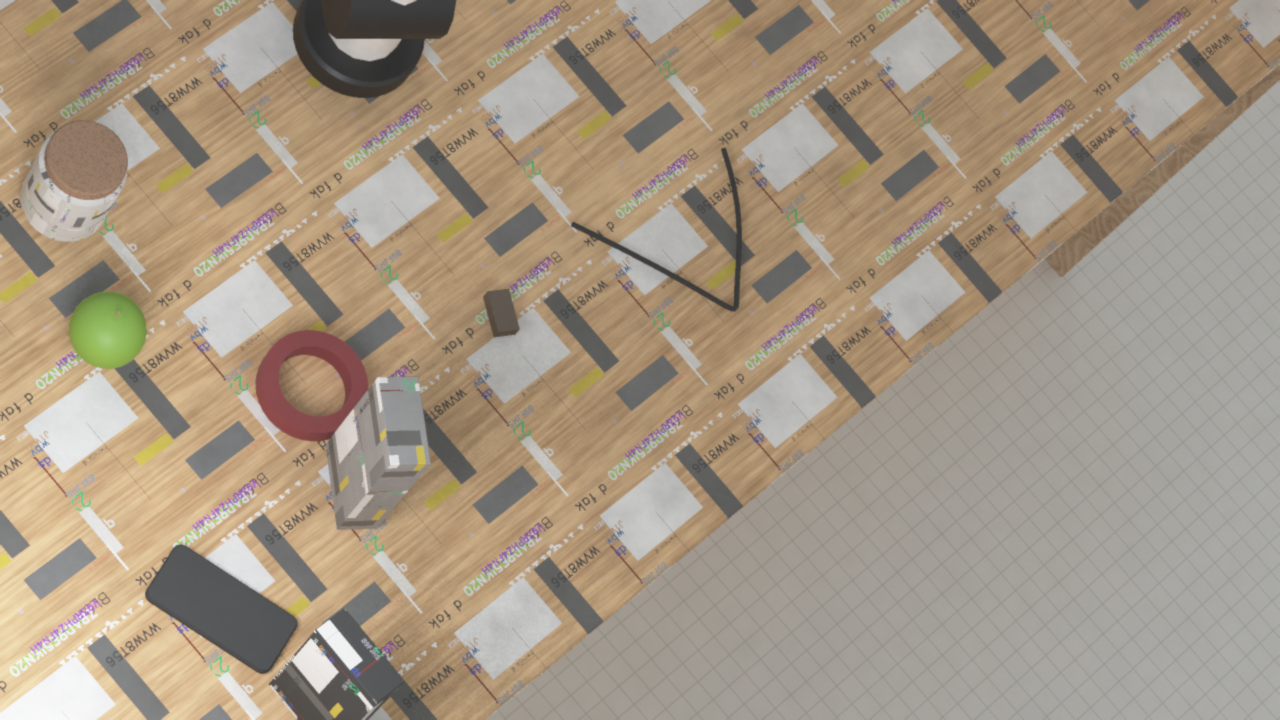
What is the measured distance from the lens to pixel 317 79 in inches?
167.93

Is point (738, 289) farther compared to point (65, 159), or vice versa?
point (738, 289)

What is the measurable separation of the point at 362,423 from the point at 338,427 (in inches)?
4.08

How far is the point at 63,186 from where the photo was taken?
4002mm

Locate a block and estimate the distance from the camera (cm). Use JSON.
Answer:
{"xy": [501, 313], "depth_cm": 422.3}

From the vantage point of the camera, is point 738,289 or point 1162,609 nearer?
point 738,289

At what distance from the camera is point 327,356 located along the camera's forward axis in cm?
414.2

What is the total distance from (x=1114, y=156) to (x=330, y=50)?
0.92 meters

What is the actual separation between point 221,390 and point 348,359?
5.24 inches

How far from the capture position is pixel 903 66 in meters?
4.53

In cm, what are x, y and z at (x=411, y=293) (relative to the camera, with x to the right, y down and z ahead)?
(-23.5, -6.8, 421.5)

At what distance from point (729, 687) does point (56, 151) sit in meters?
1.36

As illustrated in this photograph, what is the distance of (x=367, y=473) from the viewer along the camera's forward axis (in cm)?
399.1

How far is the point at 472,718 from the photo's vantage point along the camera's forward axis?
4059mm

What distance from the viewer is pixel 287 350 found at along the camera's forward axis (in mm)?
4115

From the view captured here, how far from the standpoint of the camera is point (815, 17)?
451.9 cm

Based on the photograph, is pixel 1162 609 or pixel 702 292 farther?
pixel 1162 609

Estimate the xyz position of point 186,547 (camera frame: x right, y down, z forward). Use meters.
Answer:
(-0.444, 0.184, 4.014)
